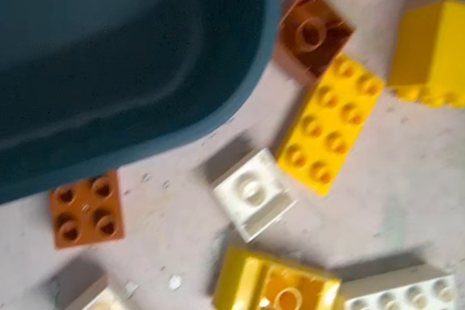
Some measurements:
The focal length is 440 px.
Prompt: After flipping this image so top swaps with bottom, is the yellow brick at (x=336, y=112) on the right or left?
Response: Right

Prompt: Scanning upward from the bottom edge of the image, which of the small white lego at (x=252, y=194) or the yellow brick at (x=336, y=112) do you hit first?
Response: The small white lego

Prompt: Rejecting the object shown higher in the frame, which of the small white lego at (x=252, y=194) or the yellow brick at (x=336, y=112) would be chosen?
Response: The small white lego

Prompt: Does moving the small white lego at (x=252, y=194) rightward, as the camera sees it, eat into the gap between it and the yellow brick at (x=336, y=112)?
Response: Yes

